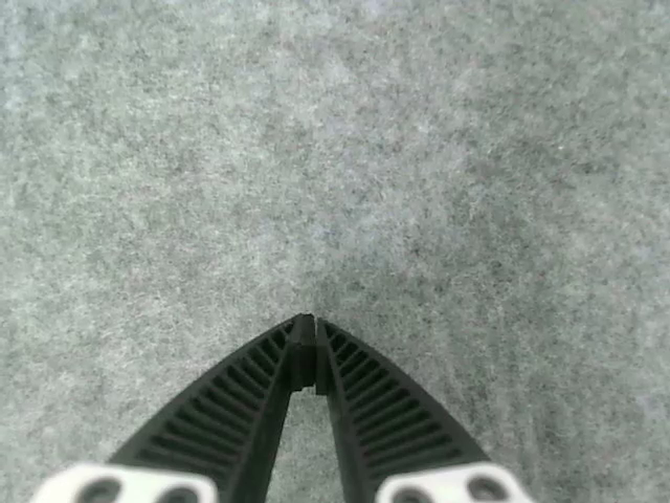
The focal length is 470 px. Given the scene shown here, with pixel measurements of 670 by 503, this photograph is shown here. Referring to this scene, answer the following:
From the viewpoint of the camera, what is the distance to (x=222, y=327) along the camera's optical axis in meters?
0.133

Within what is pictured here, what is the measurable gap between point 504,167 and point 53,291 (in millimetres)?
135

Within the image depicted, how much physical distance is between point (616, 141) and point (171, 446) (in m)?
0.136

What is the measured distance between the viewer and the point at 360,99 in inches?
5.48

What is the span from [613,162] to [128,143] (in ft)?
0.464

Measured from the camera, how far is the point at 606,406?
0.416ft

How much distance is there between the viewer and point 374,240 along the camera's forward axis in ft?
0.440

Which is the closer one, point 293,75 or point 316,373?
point 316,373

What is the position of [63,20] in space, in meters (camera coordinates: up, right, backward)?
(0.072, -0.088, -0.148)

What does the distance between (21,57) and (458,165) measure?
139 mm

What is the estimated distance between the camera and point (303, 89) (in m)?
0.141

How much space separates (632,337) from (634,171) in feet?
0.152

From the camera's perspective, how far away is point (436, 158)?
13.6 cm

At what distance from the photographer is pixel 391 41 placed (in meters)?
0.141

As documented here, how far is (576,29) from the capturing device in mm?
139

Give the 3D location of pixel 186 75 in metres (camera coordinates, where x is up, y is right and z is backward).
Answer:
(0.053, -0.048, -0.144)

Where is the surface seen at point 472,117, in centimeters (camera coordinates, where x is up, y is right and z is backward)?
(3.9, 3.7, -13.7)

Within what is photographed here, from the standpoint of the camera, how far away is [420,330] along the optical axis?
5.15 inches

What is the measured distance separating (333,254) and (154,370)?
0.060m

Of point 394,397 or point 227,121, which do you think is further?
point 227,121
